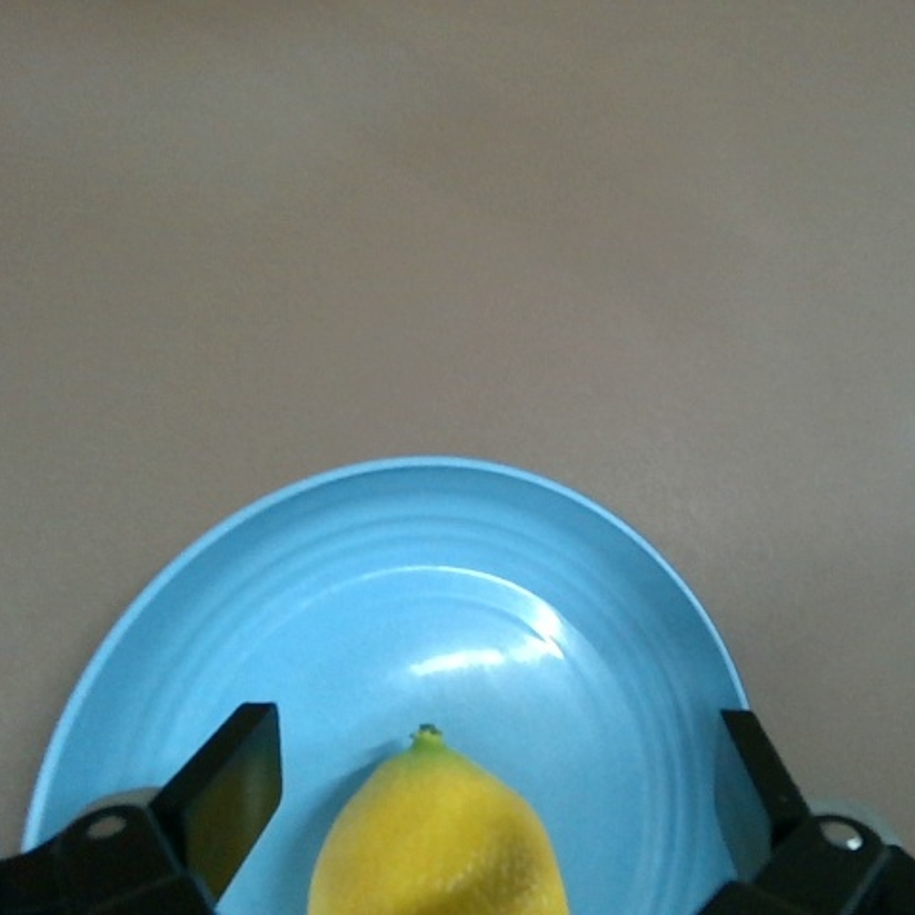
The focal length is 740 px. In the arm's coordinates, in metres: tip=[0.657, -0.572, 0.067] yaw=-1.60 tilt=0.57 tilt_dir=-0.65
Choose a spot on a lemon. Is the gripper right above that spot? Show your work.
Lemon: at (435, 837)
Going straight down, the gripper lands at: (466, 746)
Error right in the picture ≈ -0.011 m
Error up in the picture ≈ -0.018 m
Picture right, in the arm's axes = (cos(yaw), sin(yaw)) = (cos(-1.60), sin(-1.60)) = (-0.029, -1.000)
Picture up, in the arm's axes = (-sin(yaw), cos(yaw)) = (1.000, -0.029)
Move = error right × picture right + error up × picture up = -0.011 × (-0.029, -1.000) + (-0.018) × (1.000, -0.029) = (-0.018, 0.012) m
New position = tip + move = (0.657, -0.572) + (-0.018, 0.012) = (0.639, -0.560) m
Distance to move = √((-0.018)² + 0.012²) = 0.022 m
Lined up (within 0.02 m)? 0.022 ≥ 0.02, so no
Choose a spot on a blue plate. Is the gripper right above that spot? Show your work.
Blue plate: at (460, 595)
Going straight down, the gripper lands at: (466, 746)
Error right in the picture ≈ 0.005 m
Error up in the picture ≈ 0.045 m
Picture right, in the arm's axes = (cos(yaw), sin(yaw)) = (cos(-1.60), sin(-1.60)) = (-0.029, -1.000)
Picture up, in the arm's axes = (-sin(yaw), cos(yaw)) = (1.000, -0.029)
Move = error right × picture right + error up × picture up = 0.005 × (-0.029, -1.000) + 0.045 × (1.000, -0.029) = (0.045, -0.006) m
New position = tip + move = (0.657, -0.572) + (0.045, -0.006) = (0.702, -0.578) m
Distance to move = √(0.045² + (-0.006)²) = 0.045 m
Lined up (within 0.02 m)? 0.045 ≥ 0.02, so no
